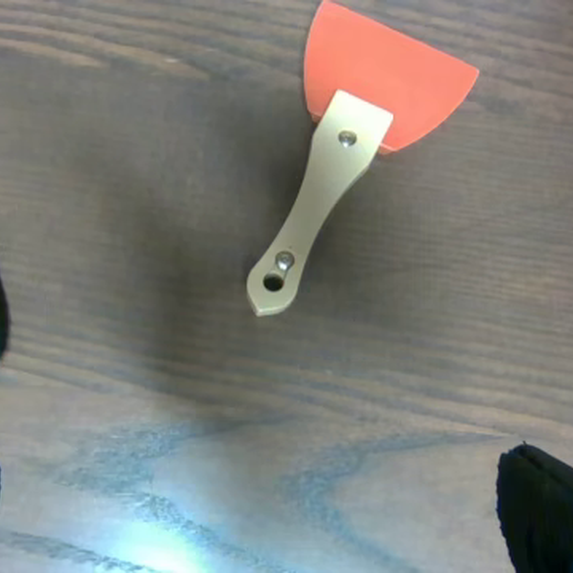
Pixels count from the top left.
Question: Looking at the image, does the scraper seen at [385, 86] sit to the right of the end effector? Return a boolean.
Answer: True

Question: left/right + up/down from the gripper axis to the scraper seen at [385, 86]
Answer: It's 76 millimeters to the right and 46 millimeters up in the gripper's frame.

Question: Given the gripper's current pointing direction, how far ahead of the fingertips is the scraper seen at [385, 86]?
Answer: About 235 millimeters along the axis.

